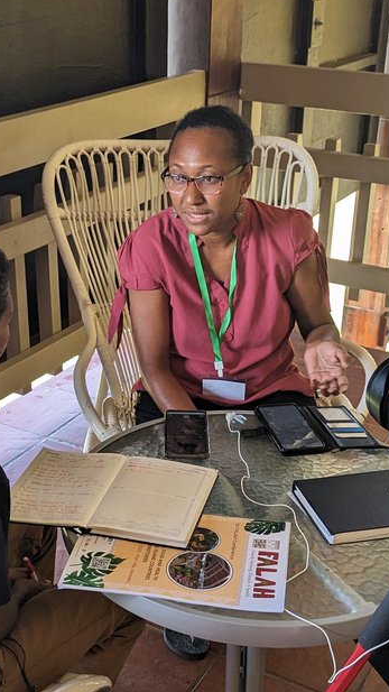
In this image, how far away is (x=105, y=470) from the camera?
4.71ft

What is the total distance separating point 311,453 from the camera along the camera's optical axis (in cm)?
158

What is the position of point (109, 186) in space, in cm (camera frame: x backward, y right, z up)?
(-244, -23, 43)

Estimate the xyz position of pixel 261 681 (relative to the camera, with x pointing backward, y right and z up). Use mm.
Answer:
(-1534, 121, -603)

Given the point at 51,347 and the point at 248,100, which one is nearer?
the point at 51,347

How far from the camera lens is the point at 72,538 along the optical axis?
129 centimetres

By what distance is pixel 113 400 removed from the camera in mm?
2137

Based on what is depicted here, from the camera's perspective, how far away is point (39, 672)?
127 centimetres

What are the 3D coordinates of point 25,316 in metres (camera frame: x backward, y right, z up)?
(-2.62, -0.50, 0.08)

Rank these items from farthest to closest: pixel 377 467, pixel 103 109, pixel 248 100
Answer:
pixel 248 100
pixel 103 109
pixel 377 467

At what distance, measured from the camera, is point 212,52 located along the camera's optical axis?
122 inches

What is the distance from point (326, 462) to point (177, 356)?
1.76ft

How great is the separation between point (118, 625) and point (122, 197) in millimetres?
1397

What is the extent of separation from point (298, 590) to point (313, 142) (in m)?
4.63

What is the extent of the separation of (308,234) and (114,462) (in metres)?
0.75

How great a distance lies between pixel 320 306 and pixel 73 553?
3.02 feet

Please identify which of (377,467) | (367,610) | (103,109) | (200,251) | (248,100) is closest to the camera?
(367,610)

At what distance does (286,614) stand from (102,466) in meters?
0.44

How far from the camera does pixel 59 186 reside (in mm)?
2340

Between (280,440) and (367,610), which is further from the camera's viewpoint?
(280,440)

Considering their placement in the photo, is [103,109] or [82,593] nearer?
[82,593]

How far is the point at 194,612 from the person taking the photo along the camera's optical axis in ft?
3.78

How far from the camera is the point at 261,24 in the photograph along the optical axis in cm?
444
